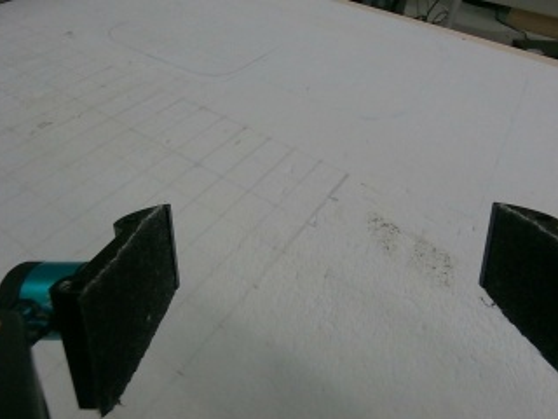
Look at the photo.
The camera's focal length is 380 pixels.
how far between the spot at pixel (525, 290) and the spot at pixel (293, 269)
Options: 3.3 centimetres | 10.8 centimetres | 6.0 centimetres

10.8 centimetres

How far off is the spot at pixel (185, 226) from whoever took this picture?
Options: 10.7 centimetres | 19.5 centimetres

19.5 centimetres

Please tell me the depth of the spot at pixel (525, 290) as seen from the camera.
Options: 2.3 centimetres | 8.4 centimetres | 3.5 centimetres | 5.4 centimetres

8.4 centimetres

the spot at pixel (211, 327) further than 9 centimetres from cam
Options: No | Yes

Yes

